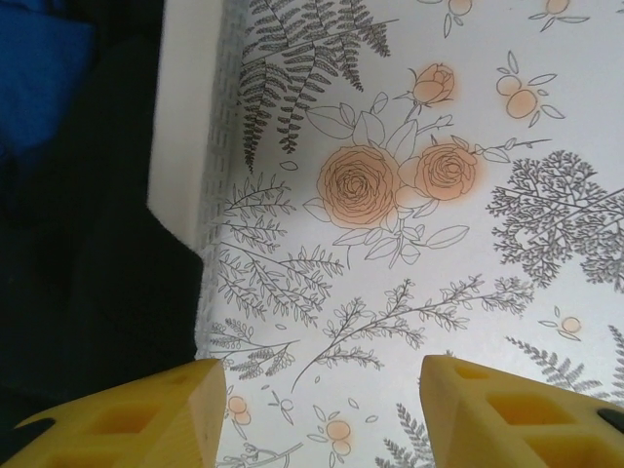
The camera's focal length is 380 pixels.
How much is the distance from point (275,198) to point (296,295)? (Unit: centimetres) Write numbers in words.
Answer:
Five centimetres
From the camera, how far is point (296,295)? (Unit: centimetres) Write numbers in words.
Answer:
Twenty centimetres
How far off is point (336,50) from whoever took this picture? (Unit: centimetres) Write numbers in words.
Answer:
Eighteen centimetres
Compute the depth of point (275,198) in camera coordinates. (Unit: centimetres) Write numbers in words.
Answer:
Nineteen centimetres
How far is point (240,75) from where the picture was taken? (Unit: centimetres) Write numbers in words.
Answer:
Nineteen centimetres
Find the depth of point (283,204). (Unit: centimetres) Write numbers in words.
Answer:
Nineteen centimetres
Looking at this photo, what's the depth of point (269,117)? (Unit: centimetres) Write numbers in words.
Answer:
Nineteen centimetres
What depth would a depth sensor at the camera report for point (448,284)? (Unit: centimetres) Write numbers in words.
Answer:
Eighteen centimetres
